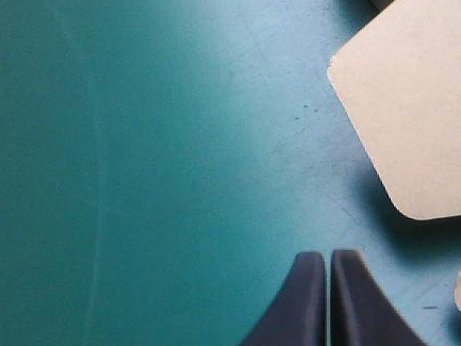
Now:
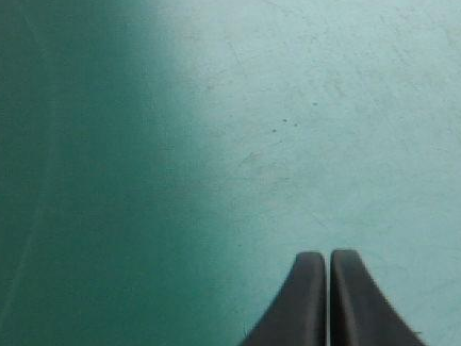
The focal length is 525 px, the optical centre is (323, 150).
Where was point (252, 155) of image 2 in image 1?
[279, 145]
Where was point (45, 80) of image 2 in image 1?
[79, 74]
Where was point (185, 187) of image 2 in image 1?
[223, 181]
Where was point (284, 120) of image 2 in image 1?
[305, 106]
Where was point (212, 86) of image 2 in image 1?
[234, 72]
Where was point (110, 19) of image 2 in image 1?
out of view
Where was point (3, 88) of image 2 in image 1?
[43, 85]
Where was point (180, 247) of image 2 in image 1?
[226, 239]
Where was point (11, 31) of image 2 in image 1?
[36, 19]
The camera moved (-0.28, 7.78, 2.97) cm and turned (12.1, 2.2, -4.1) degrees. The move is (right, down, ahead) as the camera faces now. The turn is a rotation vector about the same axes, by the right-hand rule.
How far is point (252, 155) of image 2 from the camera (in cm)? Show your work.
Same point in image 1: (279, 145)
Lens distortion: small
With the camera's turn undone = (279, 145) rotated by (-12.1, -2.2, 4.1) degrees = (254, 253)
Parallax in y = 253 - 155 = 98 px
Pixels from centre = 253 - 150 = 103 px
Depth = (focal length * move down - pixels from centre * move ahead) / parallax = (525 * 7.78 - 103 * 2.97) / 98 = (4084.5 - 305.91) / 98 = 3778.59 / 98 = 38.6 cm
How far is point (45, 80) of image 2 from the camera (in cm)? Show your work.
Same point in image 1: (79, 74)
Lens distortion: small
With the camera's turn undone = (79, 74) rotated by (-12.1, -2.2, 4.1) degrees = (59, 167)
Parallax in y = 167 - 80 = 87 px
Pixels from centre = 167 - 150 = 17 px
Depth = (focal length * move down - pixels from centre * move ahead) / parallax = (525 * 7.78 - 17 * 2.97) / 87 = (4084.5 - 50.49) / 87 = 4034.01 / 87 = 46.4 cm
